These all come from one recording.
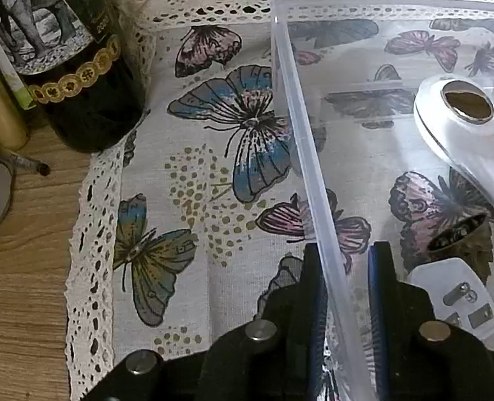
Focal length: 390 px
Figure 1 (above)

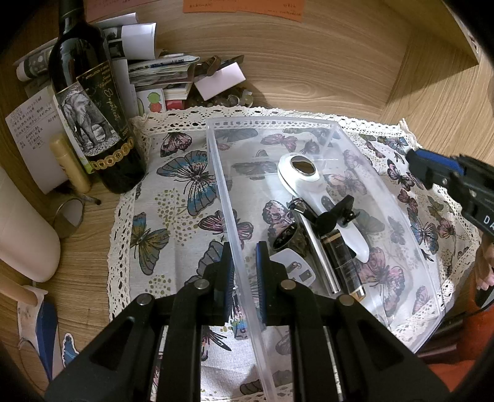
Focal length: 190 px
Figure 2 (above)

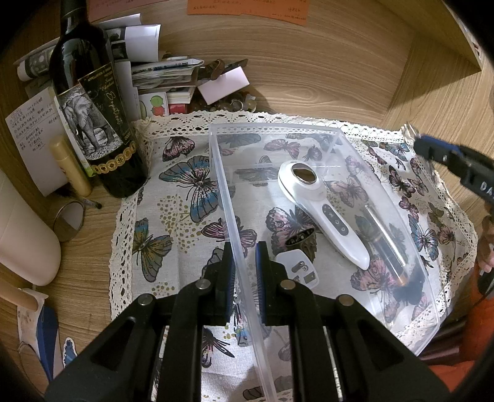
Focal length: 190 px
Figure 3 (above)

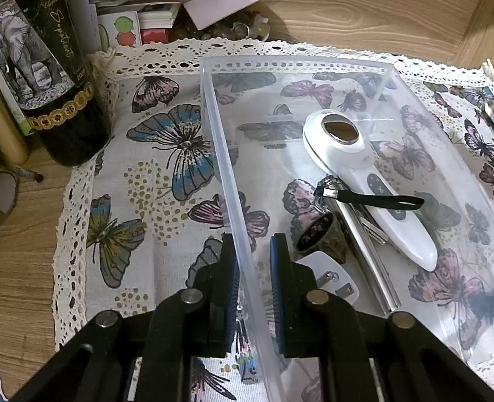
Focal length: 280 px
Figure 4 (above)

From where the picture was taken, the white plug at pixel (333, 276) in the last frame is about 15cm away.
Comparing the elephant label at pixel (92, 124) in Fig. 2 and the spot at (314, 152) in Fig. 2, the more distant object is the spot at (314, 152) in Fig. 2.
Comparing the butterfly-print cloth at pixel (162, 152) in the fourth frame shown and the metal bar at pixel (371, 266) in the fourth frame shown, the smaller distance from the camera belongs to the metal bar.
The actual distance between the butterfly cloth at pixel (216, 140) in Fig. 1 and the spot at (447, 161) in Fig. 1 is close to 13cm.
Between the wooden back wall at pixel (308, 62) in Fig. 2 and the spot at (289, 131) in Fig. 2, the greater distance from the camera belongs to the wooden back wall at pixel (308, 62) in Fig. 2.
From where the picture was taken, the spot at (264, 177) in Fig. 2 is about 24cm away.
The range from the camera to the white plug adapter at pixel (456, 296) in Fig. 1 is 13cm.
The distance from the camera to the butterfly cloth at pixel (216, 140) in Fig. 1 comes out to 23cm.
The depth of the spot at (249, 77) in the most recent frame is 18cm.
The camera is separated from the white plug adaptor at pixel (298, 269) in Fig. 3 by 14cm.
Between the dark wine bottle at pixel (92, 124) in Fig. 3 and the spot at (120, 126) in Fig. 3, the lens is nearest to the dark wine bottle at pixel (92, 124) in Fig. 3.
